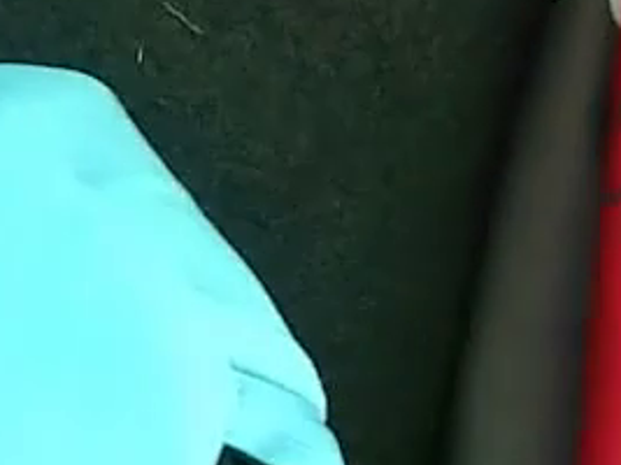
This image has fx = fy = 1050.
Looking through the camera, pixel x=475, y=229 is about 0.19 m away.
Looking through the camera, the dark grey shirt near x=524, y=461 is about 0.17 m away.
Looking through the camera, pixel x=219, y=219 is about 0.18 m away.
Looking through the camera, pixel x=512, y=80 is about 0.19 m away.
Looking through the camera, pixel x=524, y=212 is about 0.17 m away.
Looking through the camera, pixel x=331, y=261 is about 0.18 m away.
